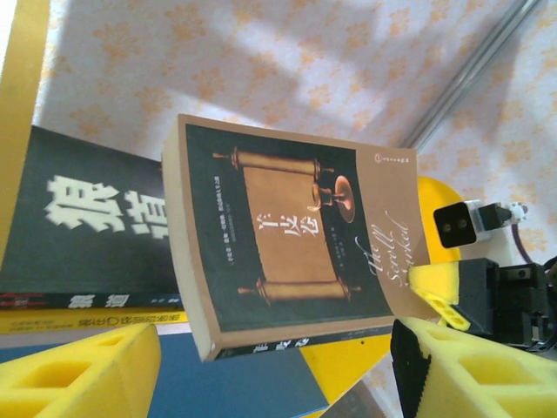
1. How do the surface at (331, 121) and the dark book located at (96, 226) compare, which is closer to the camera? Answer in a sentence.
Of the surface at (331, 121) and the dark book located at (96, 226), the lower depth value goes to the dark book located at (96, 226).
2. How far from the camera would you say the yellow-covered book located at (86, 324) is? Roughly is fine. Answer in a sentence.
Measured from the camera, the yellow-covered book located at (86, 324) is 188 millimetres away.
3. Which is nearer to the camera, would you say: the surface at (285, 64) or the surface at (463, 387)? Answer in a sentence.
Between the surface at (285, 64) and the surface at (463, 387), the one more in the foreground is the surface at (463, 387).
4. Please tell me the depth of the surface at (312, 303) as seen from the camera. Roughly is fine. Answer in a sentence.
The picture puts the surface at (312, 303) at a depth of 199 millimetres.
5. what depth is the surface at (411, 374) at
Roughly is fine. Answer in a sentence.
The distance between the lens and the surface at (411, 374) is 80 millimetres.
